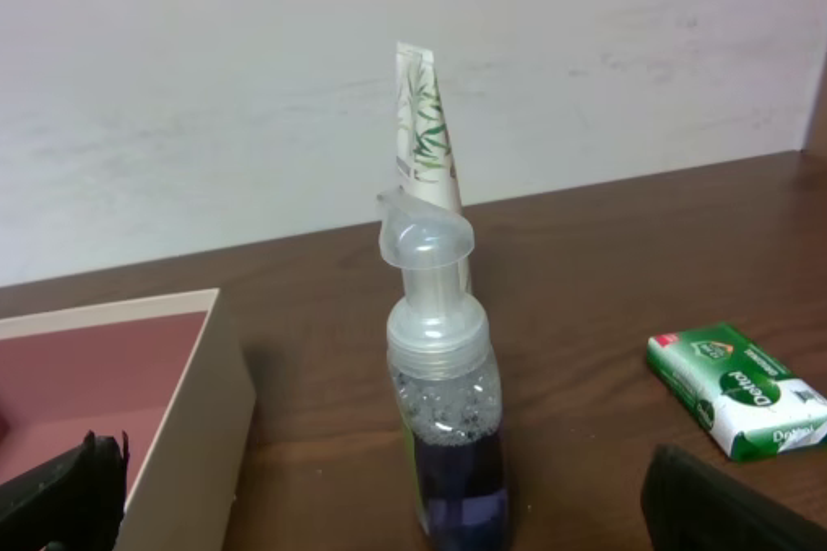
the green soap box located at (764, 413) forward offset from the fingertips along the gripper's axis (inches) = 5.9
lateral correction for the green soap box = right
